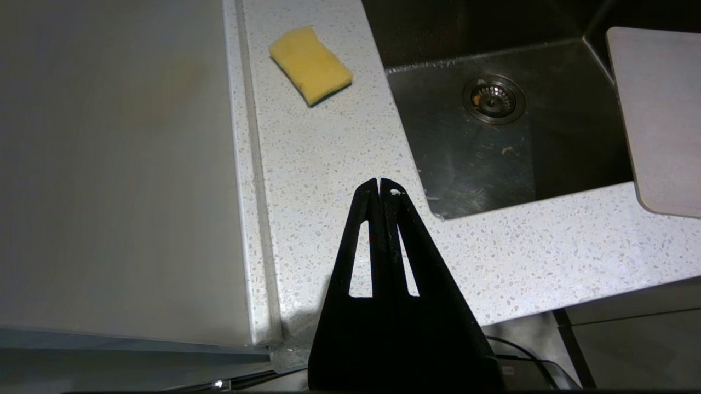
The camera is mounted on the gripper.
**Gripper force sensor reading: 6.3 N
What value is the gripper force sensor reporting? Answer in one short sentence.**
The gripper force sensor reads 6.3 N.

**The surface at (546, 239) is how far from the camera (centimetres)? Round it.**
The surface at (546, 239) sits about 33 cm away.

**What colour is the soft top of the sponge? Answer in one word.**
Yellow

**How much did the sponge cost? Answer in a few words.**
Can't tell from the photo

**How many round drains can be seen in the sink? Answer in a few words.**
One drain

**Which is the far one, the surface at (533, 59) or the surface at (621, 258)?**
That's the surface at (533, 59).

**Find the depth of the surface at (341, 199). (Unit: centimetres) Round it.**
36 cm.

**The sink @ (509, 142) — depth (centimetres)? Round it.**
It's roughly 64 cm from the lens.

